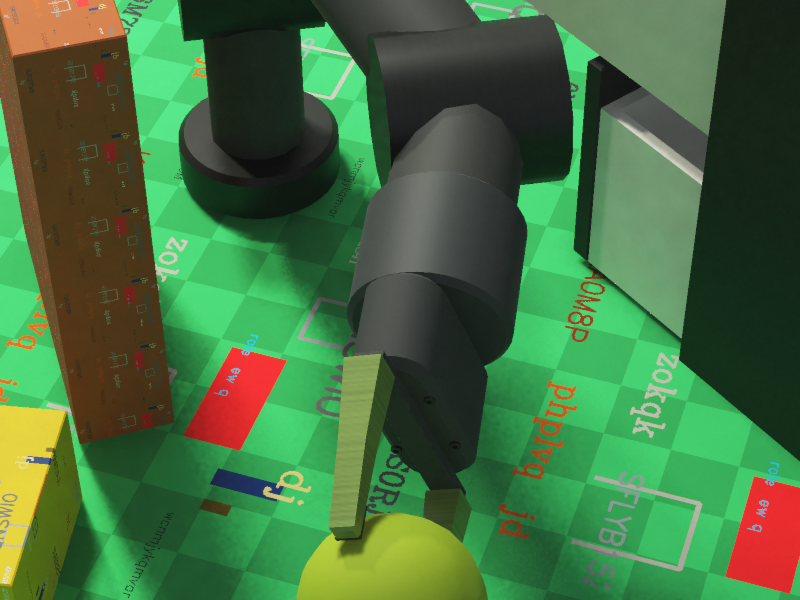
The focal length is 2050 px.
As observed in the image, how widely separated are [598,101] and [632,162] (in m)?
0.041

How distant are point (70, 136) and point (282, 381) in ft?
0.819

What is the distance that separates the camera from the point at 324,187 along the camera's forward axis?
4.348 ft

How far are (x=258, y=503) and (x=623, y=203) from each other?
0.925 ft

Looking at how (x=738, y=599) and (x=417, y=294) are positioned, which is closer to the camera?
(x=417, y=294)

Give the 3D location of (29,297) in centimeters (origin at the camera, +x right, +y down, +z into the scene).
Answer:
(-23.0, -0.2, 126.9)

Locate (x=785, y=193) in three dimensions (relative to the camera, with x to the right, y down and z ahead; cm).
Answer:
(20.2, -5.6, 107.2)

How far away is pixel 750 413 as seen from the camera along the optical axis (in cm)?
119.1

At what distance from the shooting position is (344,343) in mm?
1240

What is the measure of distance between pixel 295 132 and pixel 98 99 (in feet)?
0.997

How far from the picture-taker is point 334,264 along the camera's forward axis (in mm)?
1289

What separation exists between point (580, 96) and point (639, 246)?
0.210 m

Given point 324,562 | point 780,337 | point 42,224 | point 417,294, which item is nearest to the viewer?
point 324,562

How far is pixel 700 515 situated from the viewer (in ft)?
3.752

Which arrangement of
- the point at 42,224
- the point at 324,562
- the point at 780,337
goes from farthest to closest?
the point at 780,337
the point at 42,224
the point at 324,562

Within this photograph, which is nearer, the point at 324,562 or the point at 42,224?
the point at 324,562

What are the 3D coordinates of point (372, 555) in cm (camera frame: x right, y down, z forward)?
(-1.1, 9.8, 78.7)

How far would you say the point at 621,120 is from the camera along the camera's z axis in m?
1.187

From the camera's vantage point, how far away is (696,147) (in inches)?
49.99

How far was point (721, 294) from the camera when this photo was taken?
1.161 m

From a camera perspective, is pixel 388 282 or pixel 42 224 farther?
pixel 42 224

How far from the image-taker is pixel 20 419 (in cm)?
109.7

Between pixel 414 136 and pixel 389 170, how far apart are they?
2.5 centimetres
